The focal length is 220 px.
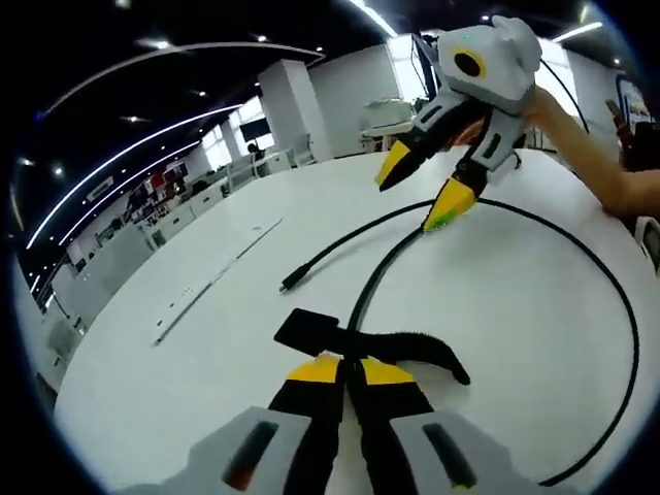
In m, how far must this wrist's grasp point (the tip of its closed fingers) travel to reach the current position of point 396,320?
0.045

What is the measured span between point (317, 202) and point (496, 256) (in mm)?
318

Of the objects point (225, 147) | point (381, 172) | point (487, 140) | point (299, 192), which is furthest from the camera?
point (225, 147)

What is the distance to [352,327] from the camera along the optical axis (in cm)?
15.1

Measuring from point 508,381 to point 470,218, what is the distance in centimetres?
18.8

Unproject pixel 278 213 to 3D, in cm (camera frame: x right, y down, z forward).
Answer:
(-13.3, -8.1, 40.5)

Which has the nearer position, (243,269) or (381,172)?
(381,172)

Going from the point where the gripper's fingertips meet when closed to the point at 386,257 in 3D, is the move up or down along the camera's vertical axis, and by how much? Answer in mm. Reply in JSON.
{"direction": "up", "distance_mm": 49}

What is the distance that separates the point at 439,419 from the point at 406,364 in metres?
0.071

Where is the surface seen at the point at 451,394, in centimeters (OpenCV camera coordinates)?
(5.8, 7.7, 9.3)

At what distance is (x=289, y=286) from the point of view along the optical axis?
205 millimetres

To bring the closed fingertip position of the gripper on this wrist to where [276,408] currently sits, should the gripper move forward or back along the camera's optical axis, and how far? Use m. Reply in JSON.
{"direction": "back", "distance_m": 0.065}

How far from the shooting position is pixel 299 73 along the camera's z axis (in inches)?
126.12

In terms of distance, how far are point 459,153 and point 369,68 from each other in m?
4.688

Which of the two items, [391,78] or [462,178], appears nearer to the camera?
[462,178]

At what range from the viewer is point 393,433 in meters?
0.047

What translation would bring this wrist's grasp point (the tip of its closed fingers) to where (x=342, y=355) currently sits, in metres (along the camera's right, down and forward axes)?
(0.000, 0.016, 0.010)

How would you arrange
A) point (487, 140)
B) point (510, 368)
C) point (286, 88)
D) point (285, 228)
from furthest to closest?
point (286, 88), point (285, 228), point (487, 140), point (510, 368)

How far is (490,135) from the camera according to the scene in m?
0.126

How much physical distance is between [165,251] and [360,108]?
4.762 metres

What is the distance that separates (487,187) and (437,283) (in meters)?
0.225

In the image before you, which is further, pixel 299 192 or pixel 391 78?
pixel 391 78

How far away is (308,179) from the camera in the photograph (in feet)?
1.905

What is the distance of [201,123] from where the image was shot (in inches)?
160.83

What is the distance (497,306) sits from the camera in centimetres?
12.6

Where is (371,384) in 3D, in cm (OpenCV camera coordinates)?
(1.0, 5.3, 7.9)

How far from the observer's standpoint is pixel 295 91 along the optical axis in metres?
3.200
